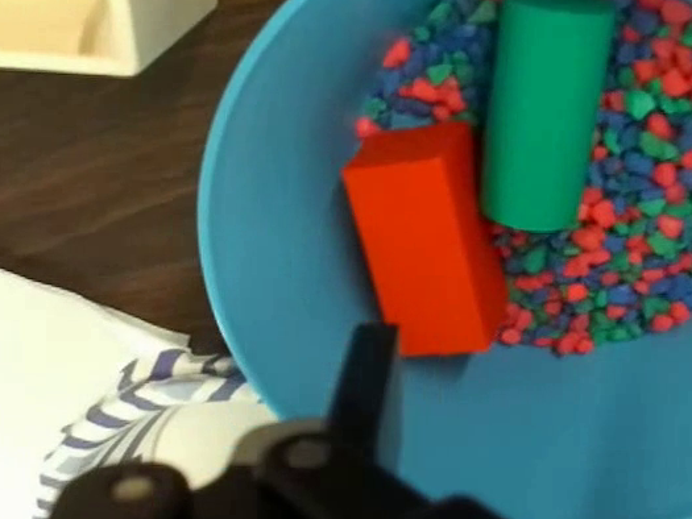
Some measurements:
Query: How far is the red block at (431, 250) from me, looking through this camera?
Result: approx. 10.2 inches
Query: How much extra distance from the camera does point (434, 353) have compared with point (576, 124)?
Result: approx. 2.3 inches
Query: How much distance separates the camera from the cylinder at (548, 107)?
Result: approx. 9.4 inches
Query: How far does the camera sit from point (272, 48)?
Result: approx. 8.5 inches
Query: Which is the far one, point (564, 486) or point (288, 57)?
Result: point (564, 486)
Query: what is distance of point (344, 331) to the camera
Result: approx. 11.1 inches
Query: Roughly how far is the cylinder at (548, 107) from the red block at (431, 250) in the actual scene?
Result: approx. 2.0 inches
